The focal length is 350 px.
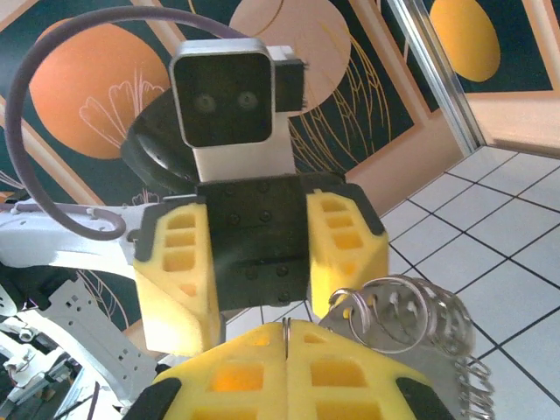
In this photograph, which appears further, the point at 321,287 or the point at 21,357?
the point at 21,357

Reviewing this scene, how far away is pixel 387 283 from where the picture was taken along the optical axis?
0.106 metres

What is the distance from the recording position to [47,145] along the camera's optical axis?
692 millimetres

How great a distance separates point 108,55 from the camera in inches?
25.88

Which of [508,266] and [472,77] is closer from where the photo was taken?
[508,266]

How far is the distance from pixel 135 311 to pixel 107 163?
14.09 inches

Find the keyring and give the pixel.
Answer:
(411, 308)

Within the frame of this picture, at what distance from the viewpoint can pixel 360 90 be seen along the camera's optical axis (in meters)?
0.743

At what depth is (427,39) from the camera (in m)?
0.699

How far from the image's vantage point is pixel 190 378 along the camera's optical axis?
0.064m

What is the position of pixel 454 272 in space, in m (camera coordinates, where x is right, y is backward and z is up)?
(0.262, -0.516, -0.088)

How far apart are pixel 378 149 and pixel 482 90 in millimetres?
229

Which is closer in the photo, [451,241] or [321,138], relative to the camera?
[451,241]

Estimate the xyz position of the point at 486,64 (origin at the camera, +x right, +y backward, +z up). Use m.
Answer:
(0.375, -0.622, 0.272)

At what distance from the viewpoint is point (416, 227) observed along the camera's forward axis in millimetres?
657

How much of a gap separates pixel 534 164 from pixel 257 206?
62.8cm

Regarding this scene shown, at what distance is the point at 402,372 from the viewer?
0.210 feet

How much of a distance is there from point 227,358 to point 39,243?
35.1 cm
